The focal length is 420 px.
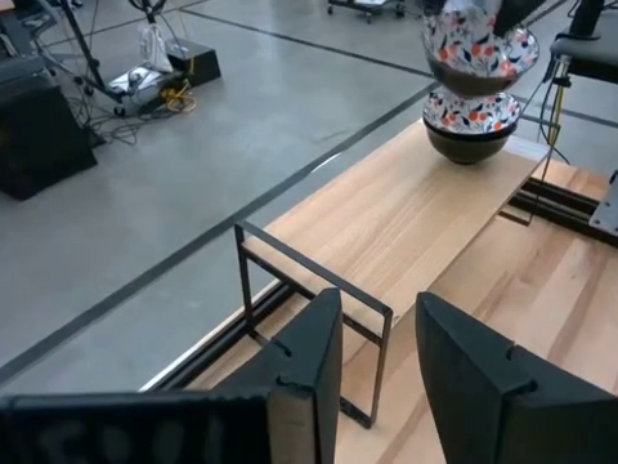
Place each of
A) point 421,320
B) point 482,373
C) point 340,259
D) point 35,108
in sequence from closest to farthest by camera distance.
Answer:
point 482,373 → point 421,320 → point 340,259 → point 35,108

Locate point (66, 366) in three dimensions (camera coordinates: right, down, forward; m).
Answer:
(-0.879, 0.491, 1.582)

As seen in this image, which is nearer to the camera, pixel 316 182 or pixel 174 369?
pixel 174 369

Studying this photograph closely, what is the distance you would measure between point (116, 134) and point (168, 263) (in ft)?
4.55

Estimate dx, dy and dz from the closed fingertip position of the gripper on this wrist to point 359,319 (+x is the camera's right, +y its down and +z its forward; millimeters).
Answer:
(28, 60, 275)

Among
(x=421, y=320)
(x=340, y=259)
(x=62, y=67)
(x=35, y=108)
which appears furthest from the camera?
(x=62, y=67)

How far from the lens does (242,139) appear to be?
2.71 meters

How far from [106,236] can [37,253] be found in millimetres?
305

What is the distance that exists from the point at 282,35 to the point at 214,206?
8.875ft

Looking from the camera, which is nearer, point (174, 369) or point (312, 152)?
point (174, 369)

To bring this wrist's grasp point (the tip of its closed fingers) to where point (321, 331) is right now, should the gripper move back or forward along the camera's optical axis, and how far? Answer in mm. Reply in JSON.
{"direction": "back", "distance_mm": 28}

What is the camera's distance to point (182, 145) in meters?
2.72

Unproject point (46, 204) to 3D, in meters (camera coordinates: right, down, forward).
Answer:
(-1.405, -0.148, 2.361)

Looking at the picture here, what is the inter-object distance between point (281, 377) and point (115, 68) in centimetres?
386.3

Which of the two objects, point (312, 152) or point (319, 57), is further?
point (319, 57)

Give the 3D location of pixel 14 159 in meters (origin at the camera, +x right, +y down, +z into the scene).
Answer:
(-1.519, -0.377, 2.286)

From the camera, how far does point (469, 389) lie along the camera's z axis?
6.9cm

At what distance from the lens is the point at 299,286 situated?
1.378 feet

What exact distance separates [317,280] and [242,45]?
4.11 m

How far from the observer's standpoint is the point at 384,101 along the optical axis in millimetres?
2986

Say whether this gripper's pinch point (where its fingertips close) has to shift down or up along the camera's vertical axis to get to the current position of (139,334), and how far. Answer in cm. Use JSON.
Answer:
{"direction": "down", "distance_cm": 37.5}

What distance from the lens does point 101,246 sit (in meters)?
2.06

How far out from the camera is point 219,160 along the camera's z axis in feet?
8.40

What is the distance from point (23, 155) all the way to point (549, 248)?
2.53 metres

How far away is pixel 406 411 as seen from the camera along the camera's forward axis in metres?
0.53

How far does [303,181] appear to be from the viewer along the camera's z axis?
7.657 ft

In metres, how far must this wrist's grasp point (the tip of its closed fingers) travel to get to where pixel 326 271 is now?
0.29
